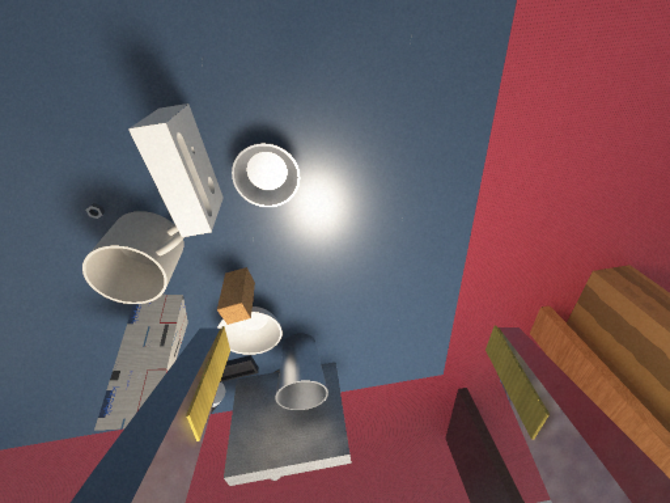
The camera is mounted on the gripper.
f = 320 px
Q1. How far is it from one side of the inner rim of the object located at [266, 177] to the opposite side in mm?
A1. 76

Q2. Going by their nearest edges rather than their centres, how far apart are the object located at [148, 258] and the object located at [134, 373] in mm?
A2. 58

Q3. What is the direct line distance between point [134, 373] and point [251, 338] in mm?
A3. 184

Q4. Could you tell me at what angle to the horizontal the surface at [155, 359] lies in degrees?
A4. 70

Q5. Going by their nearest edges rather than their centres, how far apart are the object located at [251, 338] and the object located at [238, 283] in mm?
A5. 21

